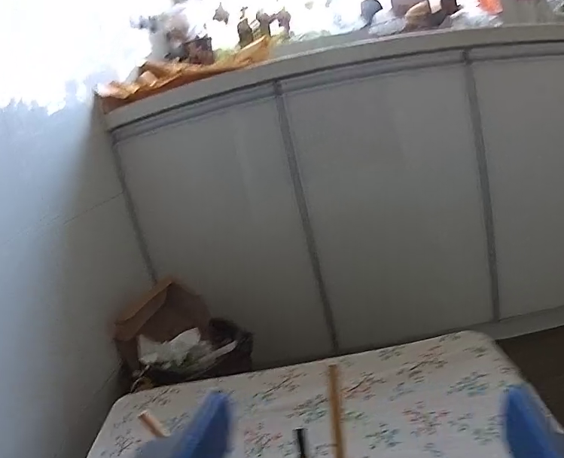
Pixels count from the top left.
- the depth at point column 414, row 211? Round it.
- 98 cm
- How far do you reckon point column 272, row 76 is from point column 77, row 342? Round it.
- 64 cm
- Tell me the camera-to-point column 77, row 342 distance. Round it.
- 76 cm
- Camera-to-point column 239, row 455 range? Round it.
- 51 cm
